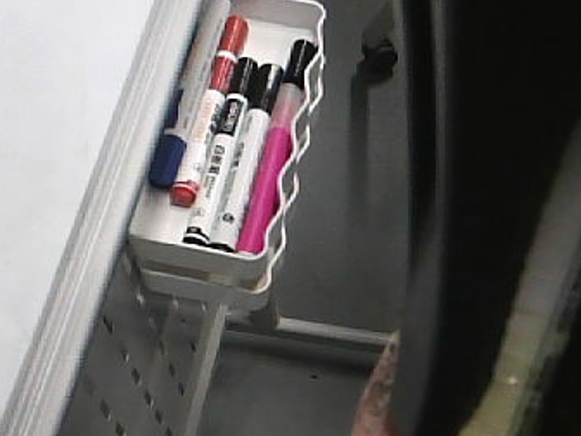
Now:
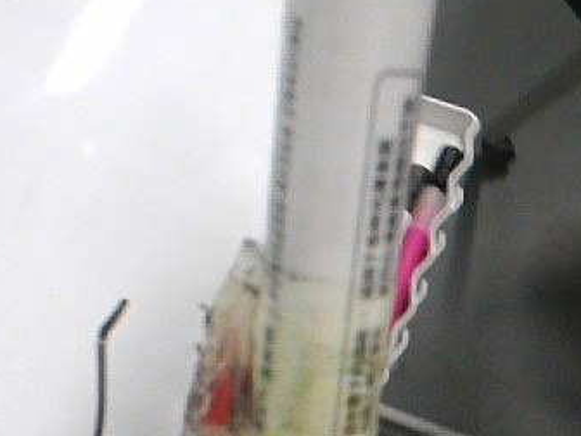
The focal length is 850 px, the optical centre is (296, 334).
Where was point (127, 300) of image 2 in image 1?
out of view
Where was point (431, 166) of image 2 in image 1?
[284, 64]
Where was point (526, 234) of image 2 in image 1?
hidden
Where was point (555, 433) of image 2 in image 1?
hidden
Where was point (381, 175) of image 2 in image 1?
moved
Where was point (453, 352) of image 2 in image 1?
[364, 257]
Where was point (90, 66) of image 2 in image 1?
out of view
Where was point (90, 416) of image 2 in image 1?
out of view
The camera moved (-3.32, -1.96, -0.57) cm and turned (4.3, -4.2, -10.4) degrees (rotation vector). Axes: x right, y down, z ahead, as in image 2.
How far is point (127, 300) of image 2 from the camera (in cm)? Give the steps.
Same point in image 1: out of view, so can't triangulate
Estimated depth ≈ 29.6 cm
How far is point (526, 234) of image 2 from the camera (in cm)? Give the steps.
Same point in image 1: hidden, so can't triangulate
Estimated depth ≈ 147.2 cm
